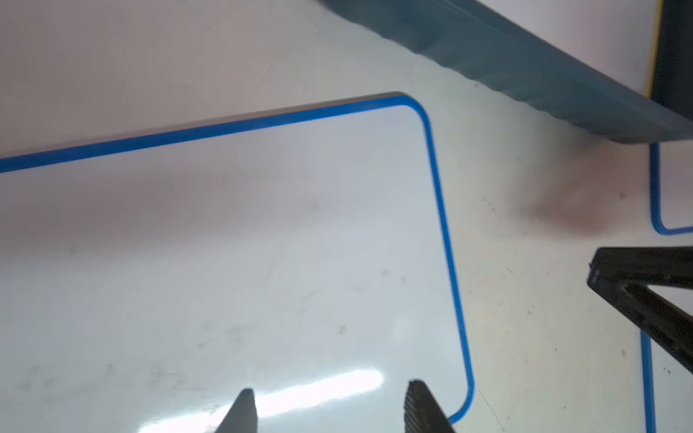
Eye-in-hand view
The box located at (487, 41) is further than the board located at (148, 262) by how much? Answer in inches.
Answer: 1 in.
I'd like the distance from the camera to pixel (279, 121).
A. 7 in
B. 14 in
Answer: A.
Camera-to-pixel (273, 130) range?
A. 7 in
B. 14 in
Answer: A.
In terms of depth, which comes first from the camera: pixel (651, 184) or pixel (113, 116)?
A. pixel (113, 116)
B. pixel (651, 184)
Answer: A.
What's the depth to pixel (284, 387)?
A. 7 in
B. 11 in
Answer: A.
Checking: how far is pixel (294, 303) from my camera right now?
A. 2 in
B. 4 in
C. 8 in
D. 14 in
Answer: C.
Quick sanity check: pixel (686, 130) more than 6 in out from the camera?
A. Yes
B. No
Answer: A.
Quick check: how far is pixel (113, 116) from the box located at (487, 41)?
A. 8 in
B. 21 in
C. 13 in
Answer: A.
